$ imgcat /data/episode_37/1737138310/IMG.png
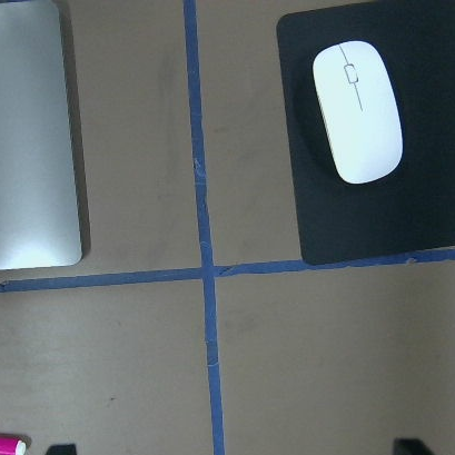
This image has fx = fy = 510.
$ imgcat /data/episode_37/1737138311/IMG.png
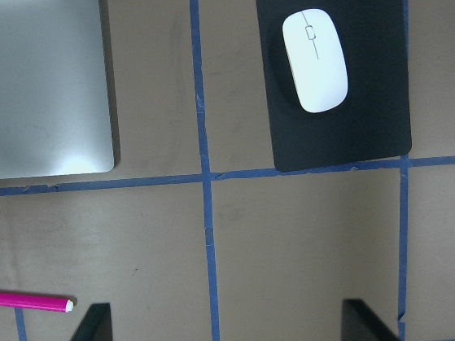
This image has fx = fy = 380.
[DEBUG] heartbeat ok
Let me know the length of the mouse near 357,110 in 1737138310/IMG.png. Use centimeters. I'd guess 11.3 cm.
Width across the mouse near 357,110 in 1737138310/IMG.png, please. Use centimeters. It measures about 5.9 cm.
